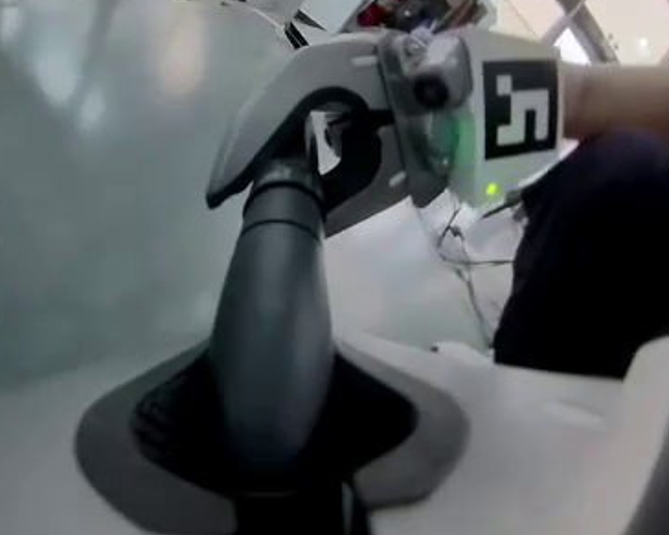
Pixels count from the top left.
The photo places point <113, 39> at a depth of 23 centimeters.
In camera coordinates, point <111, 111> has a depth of 21 centimeters.
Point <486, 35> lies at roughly 10 centimeters from the camera.
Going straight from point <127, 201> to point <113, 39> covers 32 centimeters.
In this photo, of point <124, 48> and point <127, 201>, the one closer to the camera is point <127, 201>.
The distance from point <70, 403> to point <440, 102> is 27 centimeters.
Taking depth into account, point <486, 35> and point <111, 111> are 35 centimeters apart.
